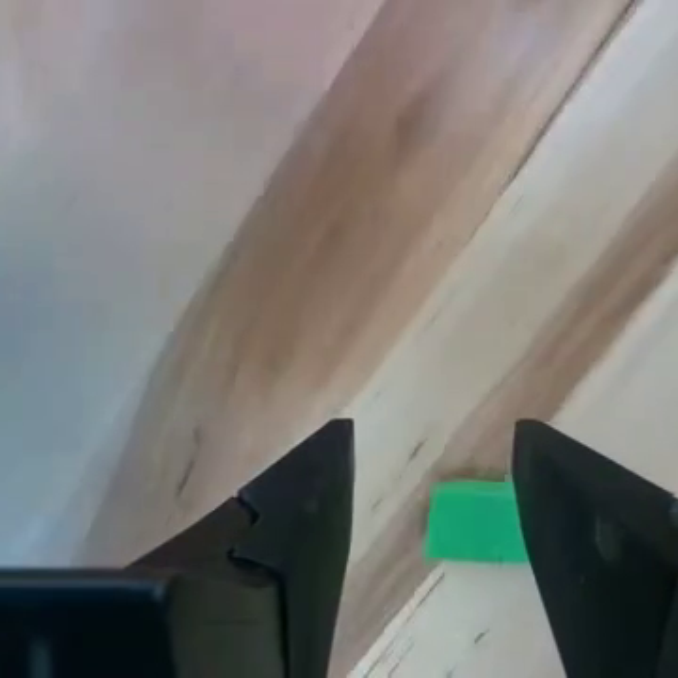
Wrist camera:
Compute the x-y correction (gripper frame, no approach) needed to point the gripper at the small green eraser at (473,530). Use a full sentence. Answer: To center the small green eraser at (473,530) on the tool axis, the gripper moves 1.1 cm right and 3.9 cm down.
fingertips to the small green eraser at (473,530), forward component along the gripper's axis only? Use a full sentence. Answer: Along the tool axis, the small green eraser at (473,530) sits beyond the tool tip by 2.9 cm.
